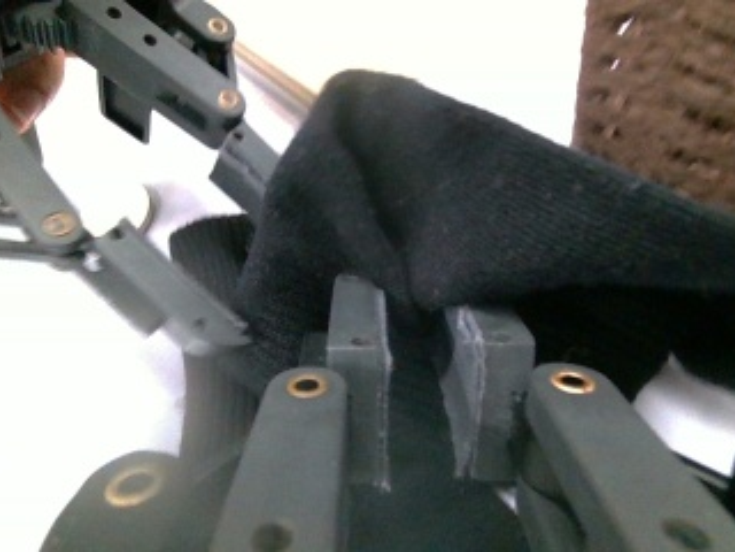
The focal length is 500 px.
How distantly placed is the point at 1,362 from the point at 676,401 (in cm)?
23.2

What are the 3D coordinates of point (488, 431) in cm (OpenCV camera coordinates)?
(1.7, 2.3, 7.3)

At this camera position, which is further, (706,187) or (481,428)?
(706,187)

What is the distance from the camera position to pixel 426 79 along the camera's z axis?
0.218 metres

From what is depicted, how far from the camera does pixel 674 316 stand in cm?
9.6

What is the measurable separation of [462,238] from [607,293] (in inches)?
1.20

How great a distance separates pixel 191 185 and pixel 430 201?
0.154 m

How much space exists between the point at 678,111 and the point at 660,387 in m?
0.072

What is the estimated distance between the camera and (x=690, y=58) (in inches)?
4.43

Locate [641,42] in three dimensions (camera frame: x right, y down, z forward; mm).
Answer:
(66, -56, 119)

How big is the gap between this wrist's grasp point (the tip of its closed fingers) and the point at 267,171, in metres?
0.051

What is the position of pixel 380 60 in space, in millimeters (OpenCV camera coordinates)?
(6, -99, 230)

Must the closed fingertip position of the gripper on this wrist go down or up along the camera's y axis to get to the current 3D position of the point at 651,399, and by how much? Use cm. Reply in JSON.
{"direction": "down", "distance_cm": 2.7}

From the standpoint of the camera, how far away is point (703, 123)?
0.120 m

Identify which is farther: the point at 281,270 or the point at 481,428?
the point at 281,270

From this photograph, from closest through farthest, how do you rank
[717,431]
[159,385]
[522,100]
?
1. [717,431]
2. [159,385]
3. [522,100]

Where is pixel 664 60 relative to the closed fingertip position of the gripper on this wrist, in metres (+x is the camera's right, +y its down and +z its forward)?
(0.062, -0.057, 0.005)

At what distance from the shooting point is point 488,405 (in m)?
0.072

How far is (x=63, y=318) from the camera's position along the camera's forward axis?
19.5 cm

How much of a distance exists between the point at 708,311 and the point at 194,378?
4.33 inches

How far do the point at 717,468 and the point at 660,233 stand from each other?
0.277 ft

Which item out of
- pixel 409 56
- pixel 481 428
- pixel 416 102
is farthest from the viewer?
pixel 409 56

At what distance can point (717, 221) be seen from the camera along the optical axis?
0.072m

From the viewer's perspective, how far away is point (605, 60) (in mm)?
131

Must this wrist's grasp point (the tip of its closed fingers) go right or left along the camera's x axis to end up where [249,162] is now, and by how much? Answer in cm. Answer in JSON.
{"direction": "left", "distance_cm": 3.9}

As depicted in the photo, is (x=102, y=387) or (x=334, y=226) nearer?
(x=334, y=226)

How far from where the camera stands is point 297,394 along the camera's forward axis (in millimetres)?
63
